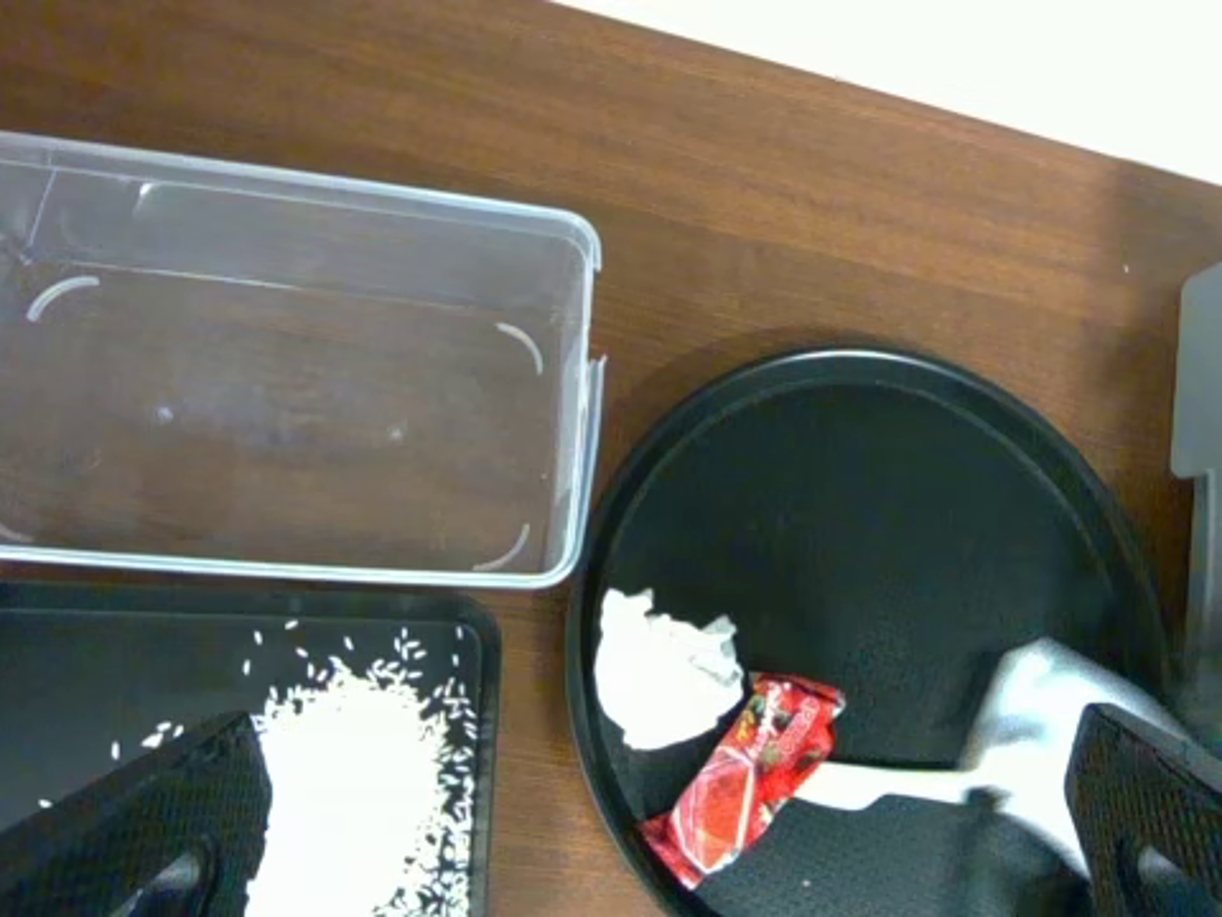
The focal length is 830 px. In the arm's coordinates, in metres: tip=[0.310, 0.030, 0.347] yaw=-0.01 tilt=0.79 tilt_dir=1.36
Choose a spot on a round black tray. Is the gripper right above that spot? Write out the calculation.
Round black tray: pixel (851, 505)
Spot straight below the gripper: (541, 730)
Gap right in the picture ≈ 0.180 m
Gap up in the picture ≈ 0.131 m
Picture right, in the arm's axes = (cos(yaw), sin(yaw)) = (cos(-0.01), sin(-0.01)) = (1.000, -0.010)
Picture up, in the arm's axes = (-sin(yaw), cos(yaw)) = (0.010, 1.000)
Move = gap right × picture right + gap up × picture up = 0.180 × (1.000, -0.010) + 0.131 × (0.010, 1.000) = (0.181, 0.129) m
Goal = tip + move = (0.310, 0.030) + (0.181, 0.129) = (0.491, 0.159) m
Length of the move = √(0.181² + 0.129²) = 0.222 m
Lined up (within 0.02 m)? 0.222 ≥ 0.02, so no
